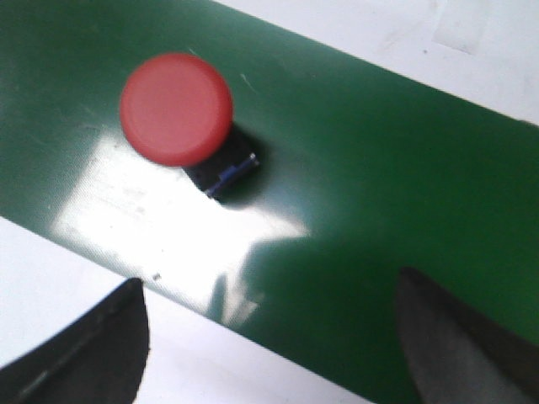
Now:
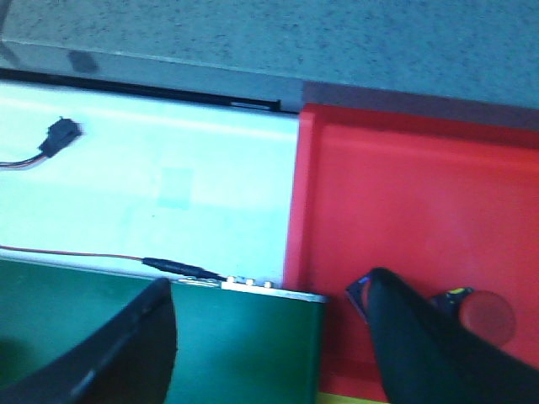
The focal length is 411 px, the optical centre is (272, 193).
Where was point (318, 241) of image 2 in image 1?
out of view
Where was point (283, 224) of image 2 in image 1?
out of view
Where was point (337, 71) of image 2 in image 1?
out of view
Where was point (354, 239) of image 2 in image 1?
out of view
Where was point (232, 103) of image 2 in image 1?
out of view
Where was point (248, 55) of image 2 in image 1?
out of view
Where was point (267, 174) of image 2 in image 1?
out of view
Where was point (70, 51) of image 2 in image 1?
out of view
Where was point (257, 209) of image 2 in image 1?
out of view
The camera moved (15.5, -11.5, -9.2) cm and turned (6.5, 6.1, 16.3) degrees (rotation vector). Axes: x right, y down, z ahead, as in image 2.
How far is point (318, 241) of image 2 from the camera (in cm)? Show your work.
Same point in image 1: out of view, so can't triangulate
Depth ≈ 38.2 cm
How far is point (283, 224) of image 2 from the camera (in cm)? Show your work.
Same point in image 1: out of view, so can't triangulate
Depth ≈ 38.7 cm
